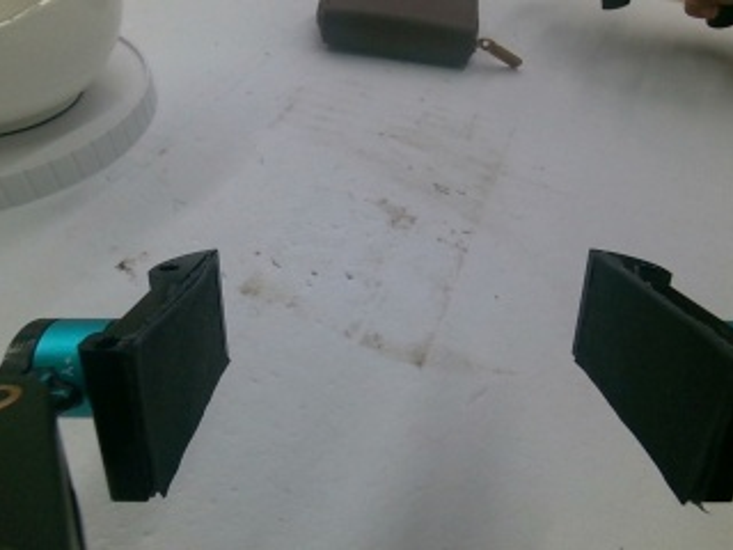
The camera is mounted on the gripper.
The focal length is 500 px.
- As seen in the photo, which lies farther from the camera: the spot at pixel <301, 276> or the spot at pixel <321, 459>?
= spot at pixel <301, 276>
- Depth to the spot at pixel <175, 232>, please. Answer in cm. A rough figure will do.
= 21
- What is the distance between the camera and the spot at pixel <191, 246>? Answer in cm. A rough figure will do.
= 20
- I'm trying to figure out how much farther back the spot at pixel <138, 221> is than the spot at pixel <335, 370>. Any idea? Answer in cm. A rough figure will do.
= 4
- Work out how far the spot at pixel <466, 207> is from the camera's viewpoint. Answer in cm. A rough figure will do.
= 24
